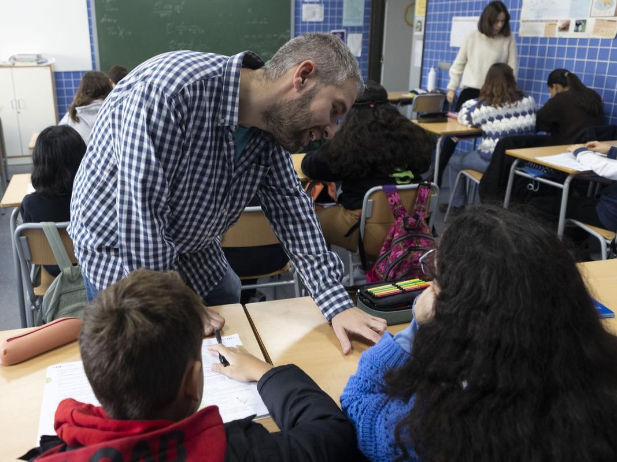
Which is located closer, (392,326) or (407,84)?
(392,326)

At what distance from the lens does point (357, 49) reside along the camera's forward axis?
7.56 m

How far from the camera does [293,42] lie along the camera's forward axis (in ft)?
4.18

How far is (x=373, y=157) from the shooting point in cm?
274

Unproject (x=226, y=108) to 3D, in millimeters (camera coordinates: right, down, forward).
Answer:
(-187, -282, 1261)

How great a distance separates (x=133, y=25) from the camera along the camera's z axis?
627cm

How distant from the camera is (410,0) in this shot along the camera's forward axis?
752 centimetres

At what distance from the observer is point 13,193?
295 cm

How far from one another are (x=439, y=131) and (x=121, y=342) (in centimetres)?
405

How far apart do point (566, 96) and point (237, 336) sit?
389cm

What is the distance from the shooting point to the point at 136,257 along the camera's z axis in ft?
3.90

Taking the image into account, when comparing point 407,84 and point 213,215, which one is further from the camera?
point 407,84

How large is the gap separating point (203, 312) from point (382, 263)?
1.66 m

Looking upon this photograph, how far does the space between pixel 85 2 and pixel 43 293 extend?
4854 mm

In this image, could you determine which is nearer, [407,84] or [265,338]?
[265,338]

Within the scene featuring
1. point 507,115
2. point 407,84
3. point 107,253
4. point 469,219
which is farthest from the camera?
point 407,84

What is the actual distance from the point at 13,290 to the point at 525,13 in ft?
16.2

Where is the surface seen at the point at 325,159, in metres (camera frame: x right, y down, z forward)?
(0.09, -0.38, 2.89)

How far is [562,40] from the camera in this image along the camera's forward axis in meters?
4.85

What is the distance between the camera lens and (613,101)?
173 inches

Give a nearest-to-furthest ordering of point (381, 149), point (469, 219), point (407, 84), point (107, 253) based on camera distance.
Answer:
point (469, 219) → point (107, 253) → point (381, 149) → point (407, 84)

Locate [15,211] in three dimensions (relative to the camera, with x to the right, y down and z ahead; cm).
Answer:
(-131, -9, 245)

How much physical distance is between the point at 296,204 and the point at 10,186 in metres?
2.28
